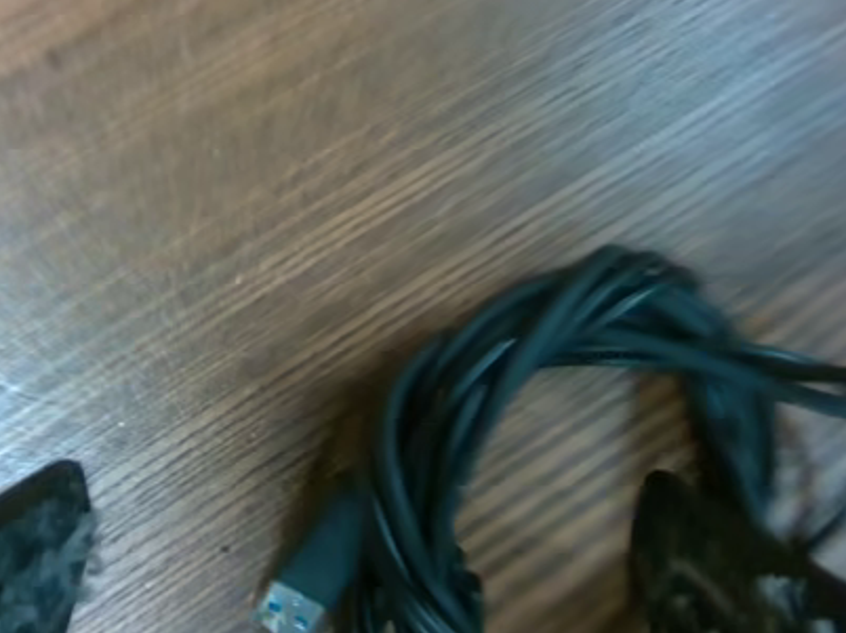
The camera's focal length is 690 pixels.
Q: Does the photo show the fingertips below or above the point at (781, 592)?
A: above
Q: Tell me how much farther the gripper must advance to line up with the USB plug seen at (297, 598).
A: 0.020m
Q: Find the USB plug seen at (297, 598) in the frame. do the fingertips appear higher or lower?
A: higher
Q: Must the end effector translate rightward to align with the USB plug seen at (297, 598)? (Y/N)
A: N
